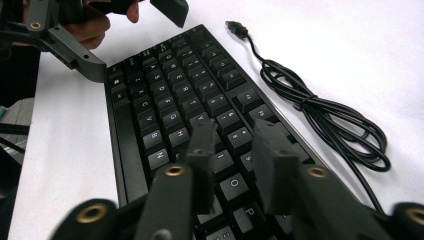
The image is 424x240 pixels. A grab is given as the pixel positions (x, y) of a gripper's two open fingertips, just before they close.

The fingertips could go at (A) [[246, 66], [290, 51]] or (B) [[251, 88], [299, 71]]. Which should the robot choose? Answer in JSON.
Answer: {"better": "B", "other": "off_balance"}

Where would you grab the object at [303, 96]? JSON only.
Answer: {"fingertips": [[269, 111], [305, 69]]}

